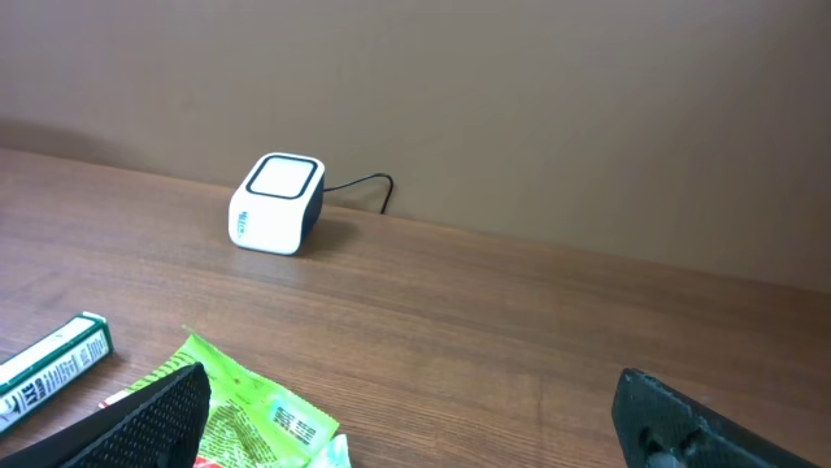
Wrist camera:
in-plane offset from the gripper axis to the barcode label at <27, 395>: Left by 24.7cm; down by 13.6cm
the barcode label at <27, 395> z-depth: 26.9cm
